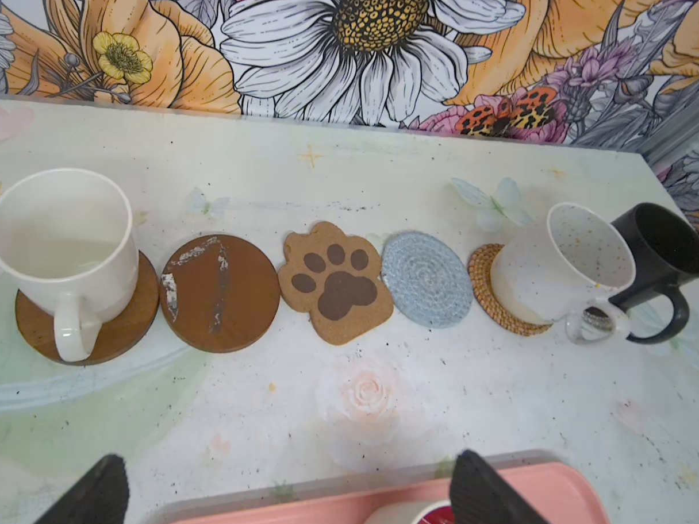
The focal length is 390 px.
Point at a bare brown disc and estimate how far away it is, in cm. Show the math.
Pixel: (220, 292)
Opposite edges: (165, 266), (272, 320)
Size in pixels = sqrt((272 - 165)^2 + (320 - 266)^2) = 120 px
Real size: about 10.8 cm
Distance from the camera = focal length * real size / size in pixels = 390 * 10.8 / 120 = 35.1 cm
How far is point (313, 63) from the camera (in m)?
0.47
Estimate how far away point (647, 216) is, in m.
0.41
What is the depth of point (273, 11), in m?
0.41
